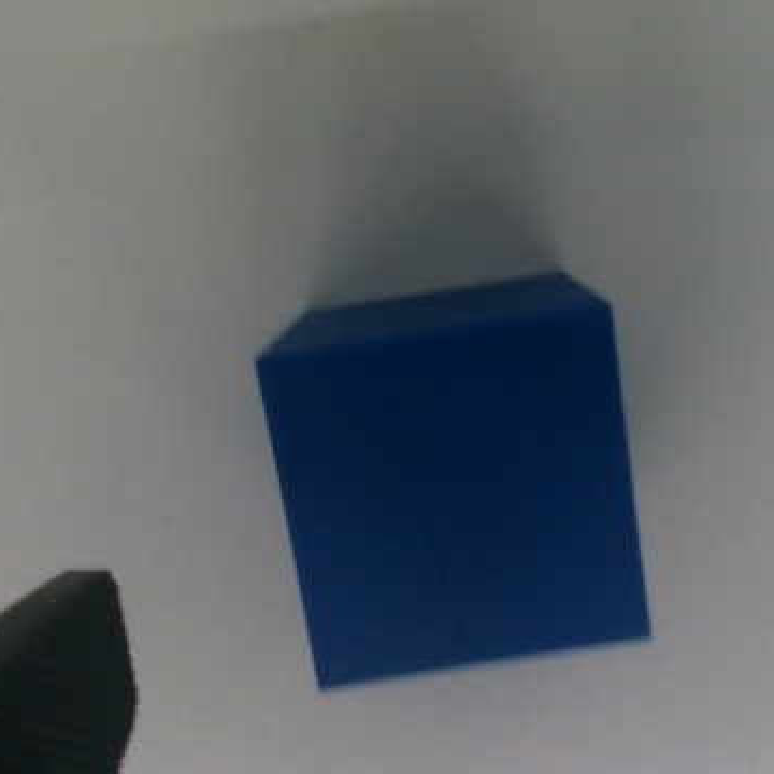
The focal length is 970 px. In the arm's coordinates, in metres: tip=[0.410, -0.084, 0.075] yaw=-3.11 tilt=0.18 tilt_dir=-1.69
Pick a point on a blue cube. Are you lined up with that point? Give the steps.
Blue cube: at (459, 495)
Spot straight below the gripper: (500, 560)
Error right in the image ≈ -0.006 m
Error up in the image ≈ 0.010 m
Image right, in the arm's axes = (cos(yaw), sin(yaw)) = (cos(-3.11), sin(-3.11)) = (-1.000, -0.032)
Image up, in the arm's axes = (-sin(yaw), cos(yaw)) = (0.032, -1.000)
Move = error right * image right + error up * image up = -0.006 * (-1.000, -0.032) + 0.010 * (0.032, -1.000) = (0.006, -0.010) m
New position = tip + move = (0.410, -0.084) + (0.006, -0.010) = (0.416, -0.094) m
Distance to move = sqrt(0.006^2 + (-0.010)^2) = 0.012 m
Lined up (within 0.02 m)? 0.012 < 0.02, so yes
